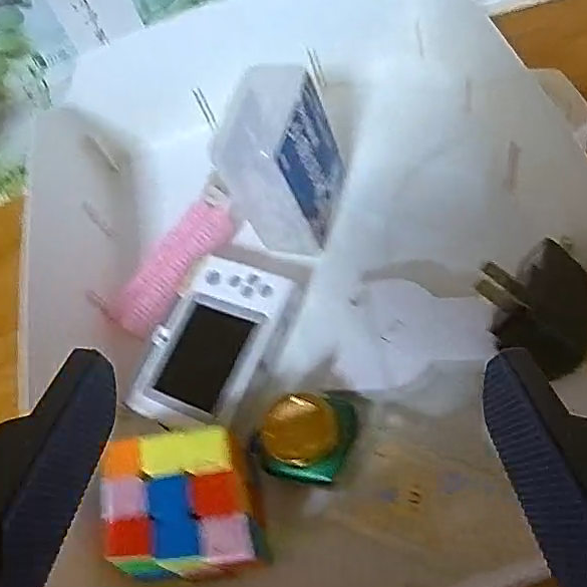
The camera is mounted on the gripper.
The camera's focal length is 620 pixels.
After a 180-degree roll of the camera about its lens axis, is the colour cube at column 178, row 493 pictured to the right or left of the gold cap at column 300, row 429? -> right
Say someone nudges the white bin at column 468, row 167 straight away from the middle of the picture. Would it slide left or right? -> right
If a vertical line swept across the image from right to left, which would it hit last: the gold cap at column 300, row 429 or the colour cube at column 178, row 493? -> the colour cube
